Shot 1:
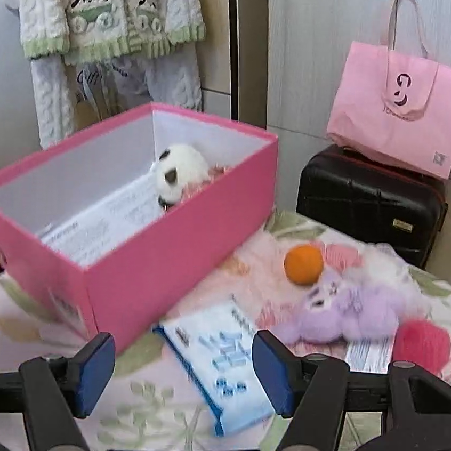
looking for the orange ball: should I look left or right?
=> right
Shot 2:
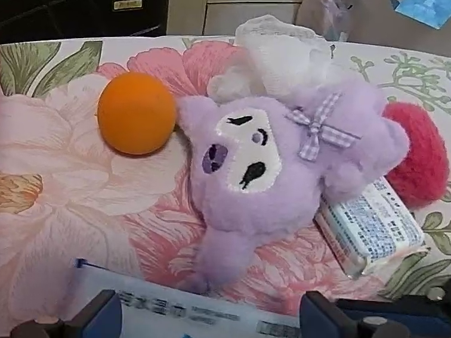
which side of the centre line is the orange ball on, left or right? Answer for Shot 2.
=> left
